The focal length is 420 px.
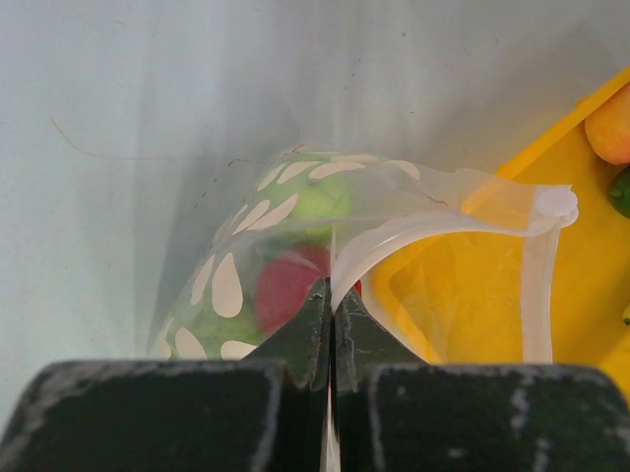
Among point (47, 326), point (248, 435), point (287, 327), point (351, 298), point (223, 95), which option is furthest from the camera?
point (223, 95)

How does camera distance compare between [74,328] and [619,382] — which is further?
[619,382]

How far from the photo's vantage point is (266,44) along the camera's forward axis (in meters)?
0.381

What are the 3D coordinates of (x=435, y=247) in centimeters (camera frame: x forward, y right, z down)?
(38.7, 11.2, 1.1)

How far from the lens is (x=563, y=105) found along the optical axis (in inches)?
17.22

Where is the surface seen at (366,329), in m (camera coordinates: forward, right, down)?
(0.097, 0.012, 0.022)

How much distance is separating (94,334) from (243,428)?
34.3 centimetres

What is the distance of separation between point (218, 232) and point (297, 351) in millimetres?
277

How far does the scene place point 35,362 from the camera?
320 millimetres

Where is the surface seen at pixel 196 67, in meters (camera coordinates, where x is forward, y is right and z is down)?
(0.367, -0.101, -0.144)

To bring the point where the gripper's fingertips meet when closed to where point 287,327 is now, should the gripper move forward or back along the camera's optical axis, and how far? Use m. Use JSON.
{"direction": "back", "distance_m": 0.049}

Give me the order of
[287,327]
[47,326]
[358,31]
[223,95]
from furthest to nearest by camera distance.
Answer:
[358,31] → [223,95] → [47,326] → [287,327]

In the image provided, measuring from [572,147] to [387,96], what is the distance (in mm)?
206

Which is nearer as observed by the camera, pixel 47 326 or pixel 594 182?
pixel 47 326

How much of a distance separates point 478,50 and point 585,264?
0.245 meters

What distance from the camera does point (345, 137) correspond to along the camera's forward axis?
38.5 centimetres

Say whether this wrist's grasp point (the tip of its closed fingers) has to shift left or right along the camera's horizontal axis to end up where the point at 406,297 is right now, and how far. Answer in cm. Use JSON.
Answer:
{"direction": "right", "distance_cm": 7.5}

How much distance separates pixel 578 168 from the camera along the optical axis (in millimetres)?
425

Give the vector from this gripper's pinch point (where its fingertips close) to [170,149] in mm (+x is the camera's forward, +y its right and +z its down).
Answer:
(206, -125, -90)

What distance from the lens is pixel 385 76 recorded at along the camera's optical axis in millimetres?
401

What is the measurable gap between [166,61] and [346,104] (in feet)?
0.520

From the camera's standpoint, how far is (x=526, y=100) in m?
0.428

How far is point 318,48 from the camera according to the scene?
390 mm

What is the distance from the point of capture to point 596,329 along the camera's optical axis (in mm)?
410

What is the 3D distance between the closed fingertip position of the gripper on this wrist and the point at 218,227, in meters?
0.224

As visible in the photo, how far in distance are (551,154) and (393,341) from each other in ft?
1.362

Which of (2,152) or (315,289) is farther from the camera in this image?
(2,152)
